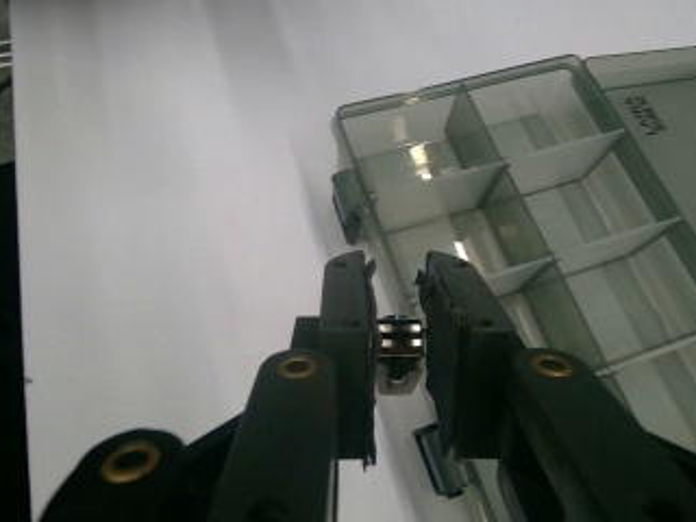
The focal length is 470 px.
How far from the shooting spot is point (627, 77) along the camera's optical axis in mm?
268

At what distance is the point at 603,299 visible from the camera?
0.754ft

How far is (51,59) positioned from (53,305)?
0.151 meters

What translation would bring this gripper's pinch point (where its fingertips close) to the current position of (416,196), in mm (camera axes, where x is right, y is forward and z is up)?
(21, 101, 35)

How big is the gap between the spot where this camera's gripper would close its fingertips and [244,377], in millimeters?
123

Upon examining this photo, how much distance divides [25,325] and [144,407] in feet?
0.228

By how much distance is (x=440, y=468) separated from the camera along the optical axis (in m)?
0.175

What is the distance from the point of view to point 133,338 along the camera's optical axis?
0.216m

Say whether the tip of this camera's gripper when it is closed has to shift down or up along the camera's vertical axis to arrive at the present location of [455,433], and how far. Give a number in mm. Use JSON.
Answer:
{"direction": "down", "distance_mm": 22}

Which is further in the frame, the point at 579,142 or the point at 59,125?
the point at 59,125

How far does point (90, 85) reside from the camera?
267 mm

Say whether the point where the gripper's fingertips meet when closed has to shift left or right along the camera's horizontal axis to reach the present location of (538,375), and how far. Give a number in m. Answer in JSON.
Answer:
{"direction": "right", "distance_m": 0.017}

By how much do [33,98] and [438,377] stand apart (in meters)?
0.283

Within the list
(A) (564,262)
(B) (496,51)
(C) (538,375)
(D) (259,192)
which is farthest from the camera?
(B) (496,51)

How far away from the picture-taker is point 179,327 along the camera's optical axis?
21.9cm

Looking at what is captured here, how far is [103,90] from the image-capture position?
267 millimetres

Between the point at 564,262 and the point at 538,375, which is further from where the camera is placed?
the point at 564,262

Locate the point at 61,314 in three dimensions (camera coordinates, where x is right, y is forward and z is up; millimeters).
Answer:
(-132, 219, -25)

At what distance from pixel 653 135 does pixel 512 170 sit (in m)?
0.112

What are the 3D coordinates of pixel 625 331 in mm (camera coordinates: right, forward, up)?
(133, 224, -34)

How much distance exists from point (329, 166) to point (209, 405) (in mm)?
134

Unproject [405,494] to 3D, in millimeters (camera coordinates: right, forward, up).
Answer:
(24, 196, -98)

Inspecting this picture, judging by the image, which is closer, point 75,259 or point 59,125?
point 75,259

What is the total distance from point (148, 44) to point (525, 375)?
295mm

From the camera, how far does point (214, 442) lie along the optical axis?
0.209 feet

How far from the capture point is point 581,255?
20.6 centimetres

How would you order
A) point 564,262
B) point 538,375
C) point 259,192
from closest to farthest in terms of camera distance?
1. point 538,375
2. point 564,262
3. point 259,192
